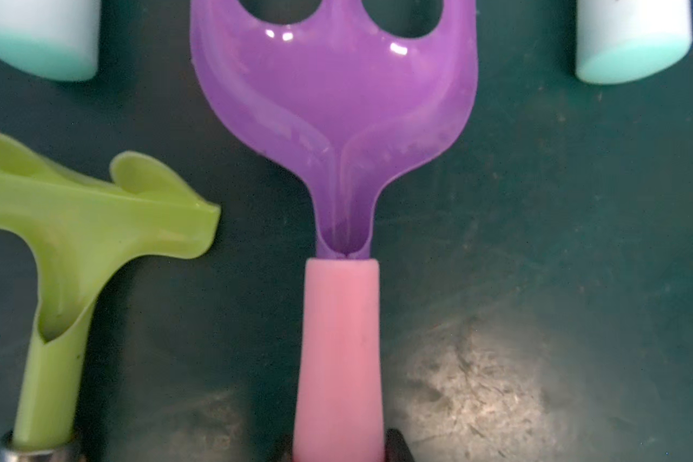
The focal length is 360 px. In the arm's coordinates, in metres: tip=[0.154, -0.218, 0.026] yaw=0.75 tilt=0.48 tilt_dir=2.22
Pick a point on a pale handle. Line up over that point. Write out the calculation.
Pale handle: at (337, 438)
Where the gripper would land: (338, 428)
Error right in the image ≈ -0.001 m
Error up in the image ≈ 0.008 m, after correcting for the viewing angle (in raw pixels, the point is below the landing spot)
Image right, in the arm's axes = (cos(yaw), sin(yaw)) = (cos(0.75), sin(0.75)) = (0.732, 0.682)
Image up, in the arm's axes = (-sin(yaw), cos(yaw)) = (-0.682, 0.732)
Move = error right × image right + error up × image up = -0.001 × (0.732, 0.682) + 0.008 × (-0.682, 0.732) = (-0.006, 0.005) m
Goal = tip + move = (0.154, -0.218) + (-0.006, 0.005) = (0.148, -0.213) m
Length of the move = √((-0.006)² + 0.005²) = 0.008 m
Lined up before moving (within 0.02 m)? 0.008 < 0.02, so yes
